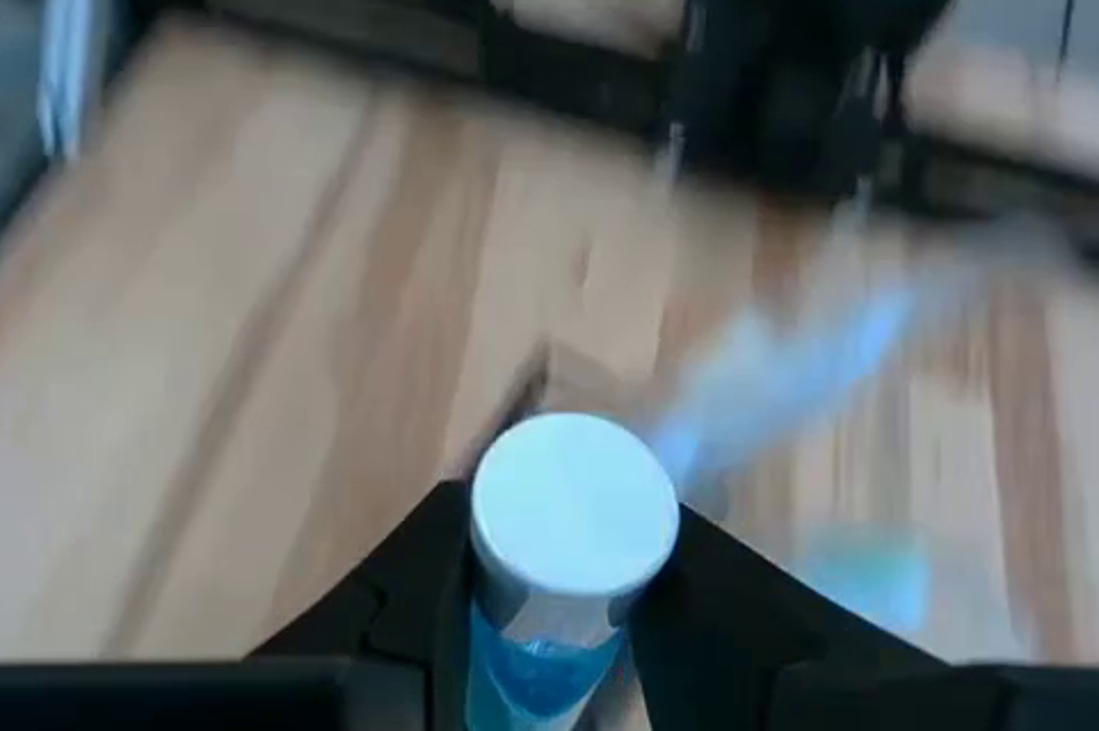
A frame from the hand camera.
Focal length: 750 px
What's the grasp width for the white cap? Reply in plain English.
Answer:
Close to 0.023 metres.
